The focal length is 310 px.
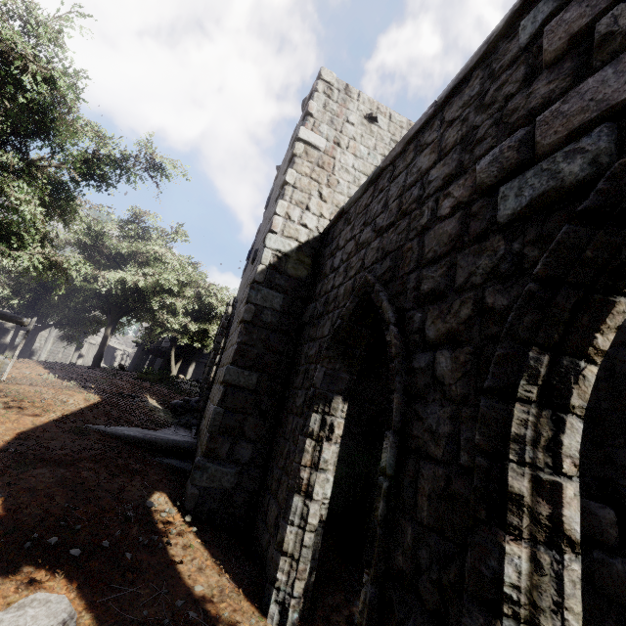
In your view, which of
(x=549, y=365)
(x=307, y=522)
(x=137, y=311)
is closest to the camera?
(x=549, y=365)

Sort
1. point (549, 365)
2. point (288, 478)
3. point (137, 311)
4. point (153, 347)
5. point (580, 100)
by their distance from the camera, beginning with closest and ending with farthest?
point (549, 365) < point (580, 100) < point (288, 478) < point (137, 311) < point (153, 347)

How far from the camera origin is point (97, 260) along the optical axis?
51.6ft

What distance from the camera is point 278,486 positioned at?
474cm

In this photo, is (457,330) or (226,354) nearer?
(457,330)

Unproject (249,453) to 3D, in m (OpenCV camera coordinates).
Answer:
(-1.15, 2.55, 5.69)

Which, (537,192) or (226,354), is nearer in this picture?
(537,192)

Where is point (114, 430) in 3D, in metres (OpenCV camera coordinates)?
(-4.31, 2.56, 6.80)

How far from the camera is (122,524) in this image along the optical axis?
165 inches

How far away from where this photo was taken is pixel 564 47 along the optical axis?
2178 mm

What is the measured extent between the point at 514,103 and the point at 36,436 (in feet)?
26.9

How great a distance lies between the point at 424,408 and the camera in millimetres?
2387

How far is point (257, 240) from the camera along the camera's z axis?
1042 centimetres

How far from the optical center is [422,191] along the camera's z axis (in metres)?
3.48

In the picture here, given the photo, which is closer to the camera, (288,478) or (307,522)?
(307,522)

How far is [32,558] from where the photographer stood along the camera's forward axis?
3.43 meters

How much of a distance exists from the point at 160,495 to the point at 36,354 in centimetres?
2814

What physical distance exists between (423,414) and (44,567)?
4.35 metres

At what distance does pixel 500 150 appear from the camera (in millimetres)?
2396

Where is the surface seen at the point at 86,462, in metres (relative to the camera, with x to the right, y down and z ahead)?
(-3.87, 2.55, 5.35)

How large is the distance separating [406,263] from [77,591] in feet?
15.8

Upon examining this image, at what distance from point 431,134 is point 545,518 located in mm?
3796

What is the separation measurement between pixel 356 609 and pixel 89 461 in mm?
4825
